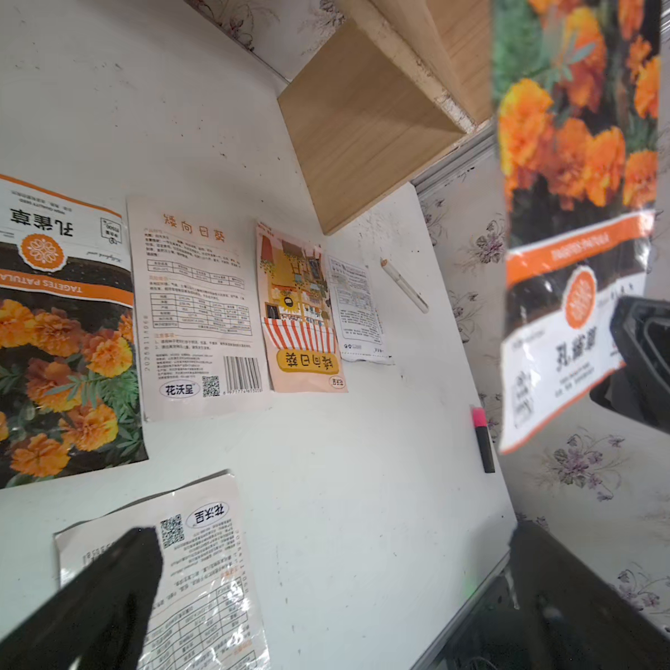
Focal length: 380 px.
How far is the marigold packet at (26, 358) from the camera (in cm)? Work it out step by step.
True size ≈ 17.4 cm
Opposite edges: (15, 484), (42, 189)
Size in pixels = √((42 - 15)² + (484 - 189)²) = 296 px
Distance = focal length × true size / size in pixels = 380 × 17.4 / 296 = 22.3 cm
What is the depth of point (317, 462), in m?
0.361
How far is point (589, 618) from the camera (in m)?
0.069
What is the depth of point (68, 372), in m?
0.228
